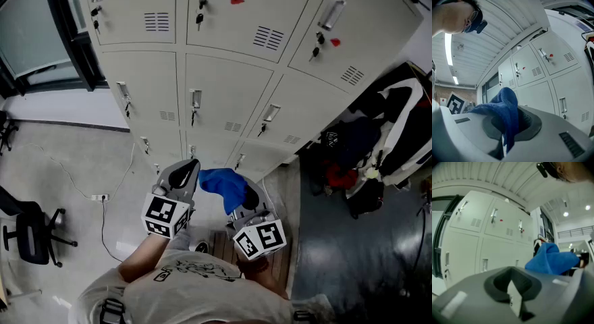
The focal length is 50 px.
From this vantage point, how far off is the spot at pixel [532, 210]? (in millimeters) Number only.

1460

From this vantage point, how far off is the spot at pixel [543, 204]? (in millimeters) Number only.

1089

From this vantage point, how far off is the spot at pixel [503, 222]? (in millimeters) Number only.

418

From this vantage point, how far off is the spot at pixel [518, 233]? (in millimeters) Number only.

499

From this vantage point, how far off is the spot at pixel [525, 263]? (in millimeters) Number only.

520

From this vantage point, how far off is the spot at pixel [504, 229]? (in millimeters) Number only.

415

